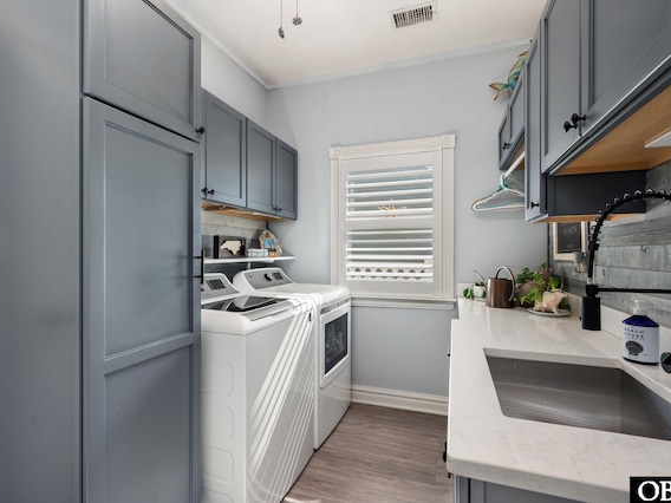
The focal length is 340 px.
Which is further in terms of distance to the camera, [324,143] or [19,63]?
[324,143]

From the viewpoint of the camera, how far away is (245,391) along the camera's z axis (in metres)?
1.51

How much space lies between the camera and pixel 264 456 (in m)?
1.63

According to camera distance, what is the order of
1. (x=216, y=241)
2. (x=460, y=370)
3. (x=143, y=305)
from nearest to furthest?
(x=460, y=370) → (x=143, y=305) → (x=216, y=241)

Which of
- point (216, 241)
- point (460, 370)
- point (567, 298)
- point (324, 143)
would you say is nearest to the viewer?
point (460, 370)

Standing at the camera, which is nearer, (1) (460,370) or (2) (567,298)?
(1) (460,370)

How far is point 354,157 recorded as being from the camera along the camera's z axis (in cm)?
300

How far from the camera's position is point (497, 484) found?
61 cm

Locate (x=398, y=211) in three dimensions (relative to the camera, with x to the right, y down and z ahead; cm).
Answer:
(54, -34, 289)

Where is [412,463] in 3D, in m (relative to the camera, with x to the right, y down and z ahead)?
(0.48, 1.31, 2.09)

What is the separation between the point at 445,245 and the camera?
9.06 feet

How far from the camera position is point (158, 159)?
1343mm

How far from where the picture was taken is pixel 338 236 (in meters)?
3.04

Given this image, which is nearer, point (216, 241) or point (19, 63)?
point (19, 63)

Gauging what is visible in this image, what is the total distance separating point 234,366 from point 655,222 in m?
1.76

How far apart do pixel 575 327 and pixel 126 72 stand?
2.20 m

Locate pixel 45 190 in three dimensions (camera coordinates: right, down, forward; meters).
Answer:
(-0.93, -0.19, 1.10)

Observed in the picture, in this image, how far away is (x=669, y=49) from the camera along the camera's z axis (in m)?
0.59

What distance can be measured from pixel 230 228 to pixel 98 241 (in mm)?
1693

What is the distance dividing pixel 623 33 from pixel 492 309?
1.65 m

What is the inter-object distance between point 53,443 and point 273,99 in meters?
3.05

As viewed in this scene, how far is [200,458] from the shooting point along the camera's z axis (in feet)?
5.04

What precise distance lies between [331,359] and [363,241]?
1050 millimetres
